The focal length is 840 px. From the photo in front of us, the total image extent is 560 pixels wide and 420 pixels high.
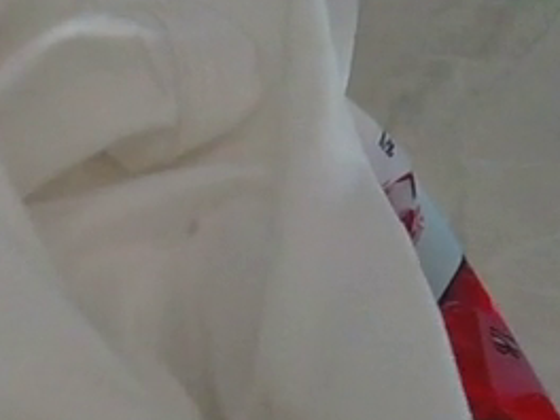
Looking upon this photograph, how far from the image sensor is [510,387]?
0.653ft

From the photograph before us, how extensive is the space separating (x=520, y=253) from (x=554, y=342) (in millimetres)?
25

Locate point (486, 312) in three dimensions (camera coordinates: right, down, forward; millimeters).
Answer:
(48, 25, 207)

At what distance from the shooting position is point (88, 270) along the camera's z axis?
0.15m

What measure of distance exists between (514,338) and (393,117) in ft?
0.22

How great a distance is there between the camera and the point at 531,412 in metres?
0.20

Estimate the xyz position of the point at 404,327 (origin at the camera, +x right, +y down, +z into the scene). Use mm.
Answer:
(17, 17, 124)

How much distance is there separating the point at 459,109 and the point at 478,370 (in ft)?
0.27

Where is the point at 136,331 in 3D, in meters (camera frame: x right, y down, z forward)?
(-0.025, 0.021, 0.142)

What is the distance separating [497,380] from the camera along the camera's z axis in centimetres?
19.8

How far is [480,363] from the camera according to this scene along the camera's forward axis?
0.20 meters

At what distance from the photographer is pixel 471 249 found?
0.23 meters

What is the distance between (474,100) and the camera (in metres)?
0.25

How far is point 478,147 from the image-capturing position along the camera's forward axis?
246 mm

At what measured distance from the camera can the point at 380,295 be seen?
12.7 cm
